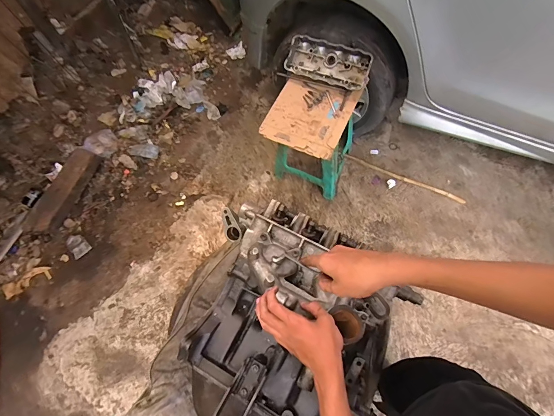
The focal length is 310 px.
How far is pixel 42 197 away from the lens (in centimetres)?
144.5

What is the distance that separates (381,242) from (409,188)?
1.026 ft

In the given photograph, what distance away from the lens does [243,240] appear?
660 millimetres

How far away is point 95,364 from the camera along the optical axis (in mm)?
1277

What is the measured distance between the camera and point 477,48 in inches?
39.38

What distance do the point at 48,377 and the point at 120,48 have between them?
156.6 centimetres

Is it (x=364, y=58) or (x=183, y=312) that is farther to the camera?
(x=364, y=58)

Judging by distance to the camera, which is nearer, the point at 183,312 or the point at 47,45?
the point at 183,312

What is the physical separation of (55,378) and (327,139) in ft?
4.637

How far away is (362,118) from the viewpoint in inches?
55.68

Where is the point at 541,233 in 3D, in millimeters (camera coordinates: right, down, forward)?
(1195, 113, 1390)

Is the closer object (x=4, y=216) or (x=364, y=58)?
(x=364, y=58)

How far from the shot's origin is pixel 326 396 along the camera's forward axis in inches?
16.81

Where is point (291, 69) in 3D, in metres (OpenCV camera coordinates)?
(0.058, -0.547, 1.237)

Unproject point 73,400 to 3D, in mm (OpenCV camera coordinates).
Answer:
(-791, 749, 1227)

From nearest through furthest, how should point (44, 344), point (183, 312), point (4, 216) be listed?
point (183, 312)
point (44, 344)
point (4, 216)

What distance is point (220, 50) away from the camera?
5.972 feet

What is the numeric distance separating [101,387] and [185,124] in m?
1.248

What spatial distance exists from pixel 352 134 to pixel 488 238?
77.5 cm

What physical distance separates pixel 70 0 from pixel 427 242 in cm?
191.6

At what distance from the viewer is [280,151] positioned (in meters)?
1.447

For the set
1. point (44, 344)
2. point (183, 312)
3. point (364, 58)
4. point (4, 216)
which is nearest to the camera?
point (183, 312)

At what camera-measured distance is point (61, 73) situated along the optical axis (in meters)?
1.471
